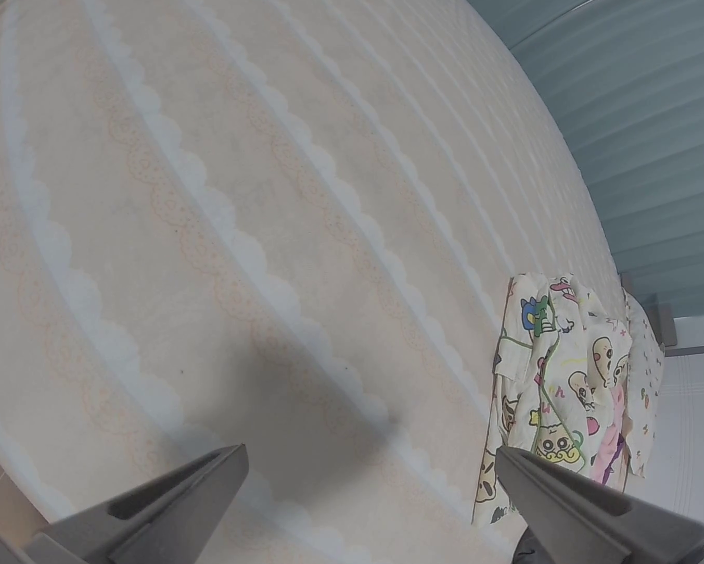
Measured from the camera, the spot at (315, 301) is 14.6 cm away.
In this image, the depth of the spot at (368, 209) is roughly 18.2 cm.
Along the camera's viewing axis, the spot at (316, 164) is 16.9 cm out.
Between the spot at (474, 322) and the spot at (299, 199), the lens is nearest to the spot at (299, 199).
From the viewpoint of this photo, the spot at (463, 393) is 19.1 cm away.
The depth at the spot at (143, 178) is 11.4 cm.
